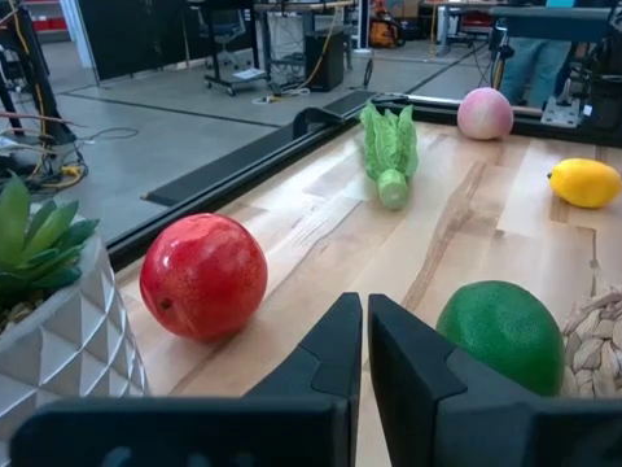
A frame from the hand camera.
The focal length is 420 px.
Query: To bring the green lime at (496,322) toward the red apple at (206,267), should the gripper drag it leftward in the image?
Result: yes
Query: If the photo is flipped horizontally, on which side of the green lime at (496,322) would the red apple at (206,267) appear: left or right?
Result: right
